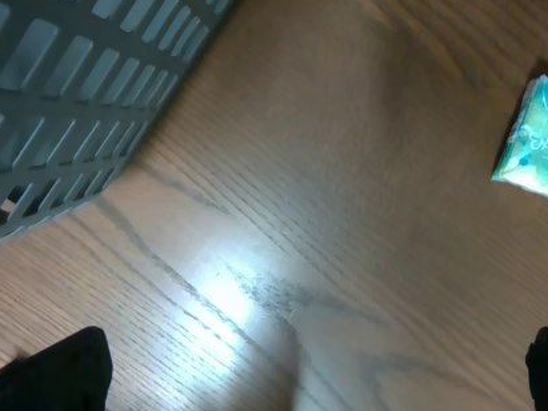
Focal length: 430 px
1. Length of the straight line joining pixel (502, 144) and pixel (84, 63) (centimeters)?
27.0 cm.
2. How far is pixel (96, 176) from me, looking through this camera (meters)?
0.293 m.
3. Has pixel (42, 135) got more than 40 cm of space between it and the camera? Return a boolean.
False
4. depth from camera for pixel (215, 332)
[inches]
13.7 in.
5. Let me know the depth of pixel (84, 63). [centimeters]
19.0 cm.
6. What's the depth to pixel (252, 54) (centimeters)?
31.7 cm.
